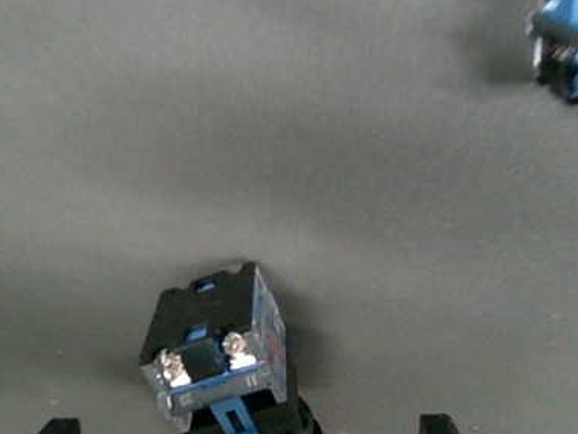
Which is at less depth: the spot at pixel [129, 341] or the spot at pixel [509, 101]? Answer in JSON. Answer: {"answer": "spot at pixel [509, 101]"}
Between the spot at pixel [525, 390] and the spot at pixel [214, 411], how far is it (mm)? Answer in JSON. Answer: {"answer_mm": 104}
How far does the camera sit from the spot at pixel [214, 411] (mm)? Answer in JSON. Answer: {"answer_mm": 140}
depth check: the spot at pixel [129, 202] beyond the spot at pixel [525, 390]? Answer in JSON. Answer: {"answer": false}
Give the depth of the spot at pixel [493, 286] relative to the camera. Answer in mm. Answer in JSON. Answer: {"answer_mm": 170}
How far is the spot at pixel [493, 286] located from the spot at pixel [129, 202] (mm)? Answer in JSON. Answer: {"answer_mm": 105}
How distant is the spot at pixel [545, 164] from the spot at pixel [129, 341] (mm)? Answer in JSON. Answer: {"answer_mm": 127}
